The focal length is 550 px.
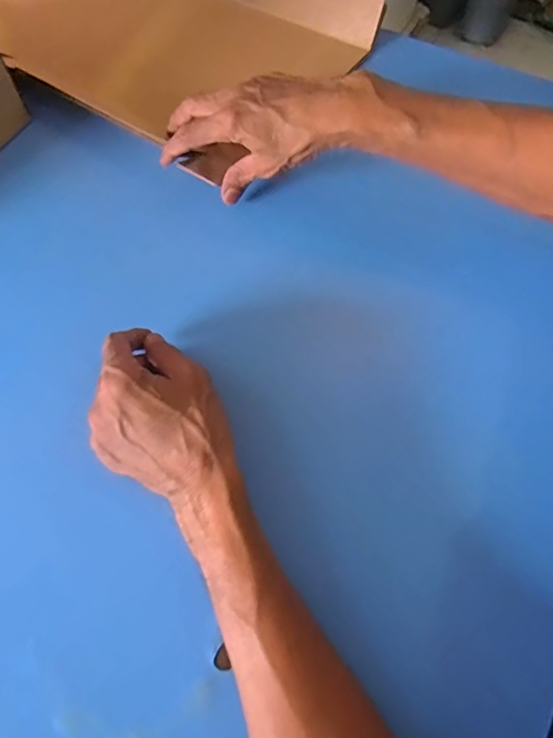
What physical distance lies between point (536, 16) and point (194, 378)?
1.772 metres

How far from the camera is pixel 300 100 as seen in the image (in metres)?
0.401

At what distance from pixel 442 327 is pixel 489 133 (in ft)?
0.504

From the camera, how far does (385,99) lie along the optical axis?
0.392m

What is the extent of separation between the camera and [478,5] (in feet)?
5.030

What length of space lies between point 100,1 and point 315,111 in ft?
1.293

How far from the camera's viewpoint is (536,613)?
1.240 feet

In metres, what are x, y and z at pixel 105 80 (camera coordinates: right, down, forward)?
(-0.190, -0.321, 0.581)

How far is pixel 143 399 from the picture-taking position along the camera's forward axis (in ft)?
1.100

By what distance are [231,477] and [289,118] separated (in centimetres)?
26.8

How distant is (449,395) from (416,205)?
16.1cm

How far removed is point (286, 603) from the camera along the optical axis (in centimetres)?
31.0

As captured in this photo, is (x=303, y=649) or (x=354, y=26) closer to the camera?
(x=303, y=649)

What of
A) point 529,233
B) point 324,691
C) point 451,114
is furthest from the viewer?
point 529,233

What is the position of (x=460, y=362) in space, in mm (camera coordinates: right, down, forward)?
(150, -6, 455)

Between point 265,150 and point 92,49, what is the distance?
12.69 inches

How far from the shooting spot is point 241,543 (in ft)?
1.029

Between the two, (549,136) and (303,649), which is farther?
(549,136)

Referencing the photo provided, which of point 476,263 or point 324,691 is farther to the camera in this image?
point 476,263

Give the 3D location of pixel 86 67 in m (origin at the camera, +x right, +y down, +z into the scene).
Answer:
(-0.213, -0.338, 0.584)

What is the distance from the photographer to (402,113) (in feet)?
1.272

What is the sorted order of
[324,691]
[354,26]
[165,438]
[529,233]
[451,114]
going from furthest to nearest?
[354,26]
[529,233]
[451,114]
[165,438]
[324,691]

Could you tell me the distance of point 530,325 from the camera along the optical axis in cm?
44.8
